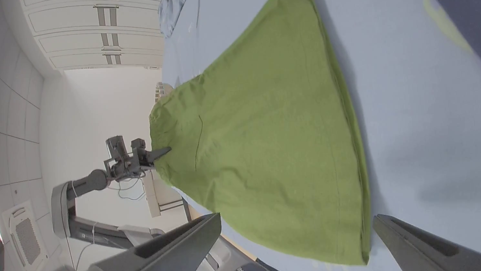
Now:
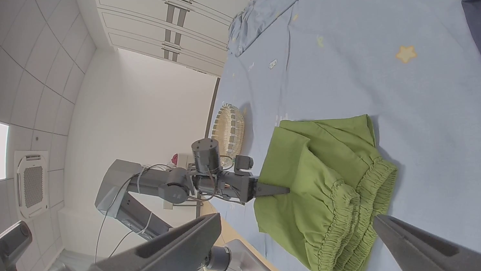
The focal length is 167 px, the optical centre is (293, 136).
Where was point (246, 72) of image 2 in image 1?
[175, 48]
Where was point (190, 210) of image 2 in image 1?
[178, 210]
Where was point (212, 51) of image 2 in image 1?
[152, 41]
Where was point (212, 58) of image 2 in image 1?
[155, 48]
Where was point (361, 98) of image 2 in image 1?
[246, 16]
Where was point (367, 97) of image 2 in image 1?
[250, 11]
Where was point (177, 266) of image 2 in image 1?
on the gripper
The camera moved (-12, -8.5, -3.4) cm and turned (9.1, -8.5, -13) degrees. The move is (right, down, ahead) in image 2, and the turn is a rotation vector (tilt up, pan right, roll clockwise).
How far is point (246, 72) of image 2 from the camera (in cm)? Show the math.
In image 1: (175, 48)
Lens distortion: too large to triangulate
Depth ≈ 78.4 cm
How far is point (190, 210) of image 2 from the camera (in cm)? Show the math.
In image 1: (178, 210)
Lens distortion: too large to triangulate
Depth ≈ 295.3 cm
